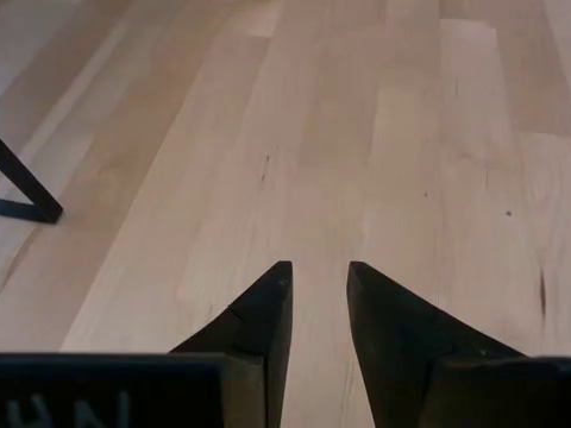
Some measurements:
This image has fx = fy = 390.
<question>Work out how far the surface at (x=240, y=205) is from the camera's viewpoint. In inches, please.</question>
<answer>9.1 in</answer>
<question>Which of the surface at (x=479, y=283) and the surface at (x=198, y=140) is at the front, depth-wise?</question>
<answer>the surface at (x=479, y=283)</answer>
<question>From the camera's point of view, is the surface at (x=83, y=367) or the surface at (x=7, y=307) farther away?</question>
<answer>the surface at (x=7, y=307)</answer>
